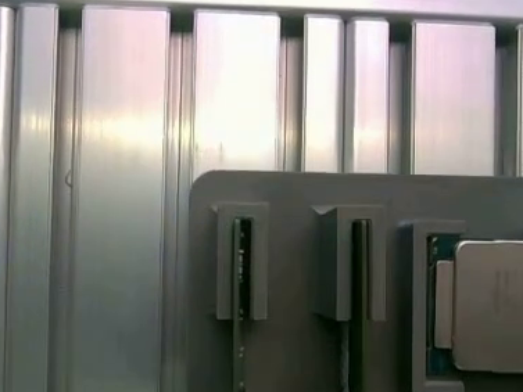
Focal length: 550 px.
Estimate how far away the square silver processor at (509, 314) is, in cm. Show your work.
Real span ≈ 4.2 cm
Opposite edges: (509, 241), (509, 371)
Span in pixels = 371 - 241 = 130 px
Distance from the camera = focal length · real span / span in pixels = 550 · 4.2 / 130 = 17.8 cm
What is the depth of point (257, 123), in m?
0.195
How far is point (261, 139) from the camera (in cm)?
19.5
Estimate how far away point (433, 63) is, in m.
0.198
